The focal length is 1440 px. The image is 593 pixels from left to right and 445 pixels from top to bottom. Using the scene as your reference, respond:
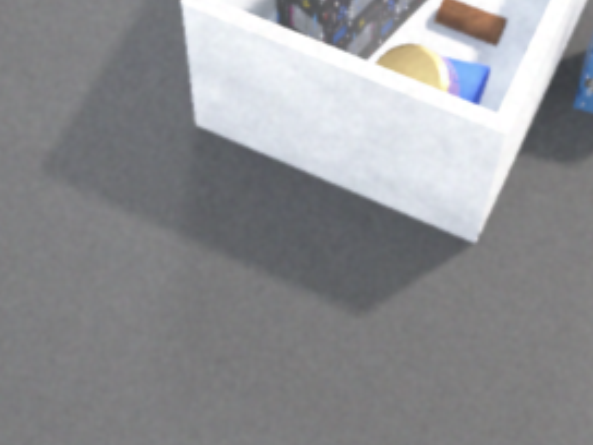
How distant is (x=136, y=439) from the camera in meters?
1.30

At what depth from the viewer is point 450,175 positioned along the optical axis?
1.29 meters

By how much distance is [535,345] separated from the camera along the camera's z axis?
133.6 centimetres

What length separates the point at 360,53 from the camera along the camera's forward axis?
1.43 m

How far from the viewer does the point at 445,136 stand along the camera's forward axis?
1230mm

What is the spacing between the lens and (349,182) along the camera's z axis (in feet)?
4.55

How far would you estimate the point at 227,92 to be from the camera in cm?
134.2
